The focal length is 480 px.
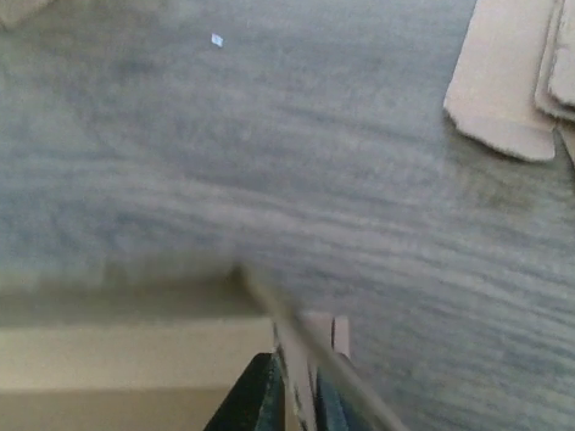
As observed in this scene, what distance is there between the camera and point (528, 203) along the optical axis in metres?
0.228

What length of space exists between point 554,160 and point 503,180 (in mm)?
30

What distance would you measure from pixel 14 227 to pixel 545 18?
354mm

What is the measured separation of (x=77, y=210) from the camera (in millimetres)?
270

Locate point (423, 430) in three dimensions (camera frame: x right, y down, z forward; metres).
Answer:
(0.050, 0.079, 0.175)

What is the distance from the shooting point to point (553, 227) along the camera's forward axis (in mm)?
218

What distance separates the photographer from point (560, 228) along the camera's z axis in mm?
217

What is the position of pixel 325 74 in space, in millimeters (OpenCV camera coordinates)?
(25, -93, 312)

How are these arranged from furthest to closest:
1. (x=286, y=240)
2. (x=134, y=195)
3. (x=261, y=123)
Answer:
(x=261, y=123)
(x=134, y=195)
(x=286, y=240)

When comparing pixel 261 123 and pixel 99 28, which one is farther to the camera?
pixel 99 28

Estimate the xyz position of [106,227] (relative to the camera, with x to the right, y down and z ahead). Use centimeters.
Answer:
(-9.8, 0.6, 25.9)

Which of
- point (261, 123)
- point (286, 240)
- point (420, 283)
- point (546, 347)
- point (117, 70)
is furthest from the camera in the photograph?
point (117, 70)

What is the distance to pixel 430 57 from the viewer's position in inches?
12.06

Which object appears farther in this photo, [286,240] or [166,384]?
[286,240]

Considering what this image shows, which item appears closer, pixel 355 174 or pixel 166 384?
pixel 166 384

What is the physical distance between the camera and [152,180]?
27.5cm

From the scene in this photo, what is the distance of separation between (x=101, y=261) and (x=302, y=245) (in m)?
0.104

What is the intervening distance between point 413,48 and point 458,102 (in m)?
0.069

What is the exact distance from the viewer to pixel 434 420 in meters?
0.176

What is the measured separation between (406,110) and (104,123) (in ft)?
0.639

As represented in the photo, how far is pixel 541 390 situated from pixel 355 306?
0.255 feet

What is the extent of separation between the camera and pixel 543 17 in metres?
0.307

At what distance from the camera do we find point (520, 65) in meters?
0.282
